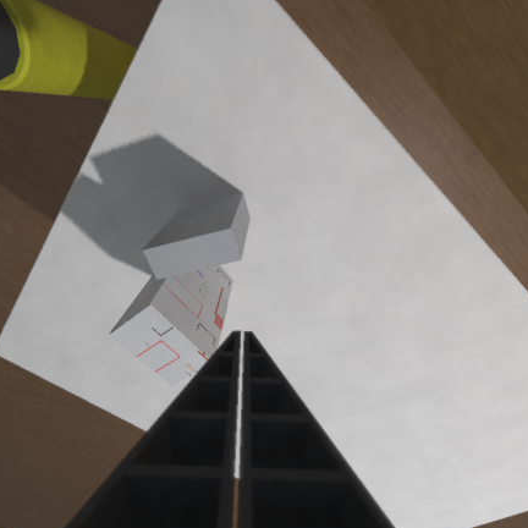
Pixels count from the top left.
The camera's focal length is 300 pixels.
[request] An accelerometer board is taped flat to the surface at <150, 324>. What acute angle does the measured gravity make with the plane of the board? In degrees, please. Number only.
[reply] 90
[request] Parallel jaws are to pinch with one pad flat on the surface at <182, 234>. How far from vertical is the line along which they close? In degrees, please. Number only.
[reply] 89
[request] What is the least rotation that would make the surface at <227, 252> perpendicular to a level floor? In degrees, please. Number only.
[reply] 90
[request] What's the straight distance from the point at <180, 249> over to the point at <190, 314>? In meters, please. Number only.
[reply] 0.067
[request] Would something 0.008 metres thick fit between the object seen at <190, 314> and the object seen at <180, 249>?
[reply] no
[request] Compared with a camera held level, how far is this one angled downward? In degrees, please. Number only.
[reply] 64
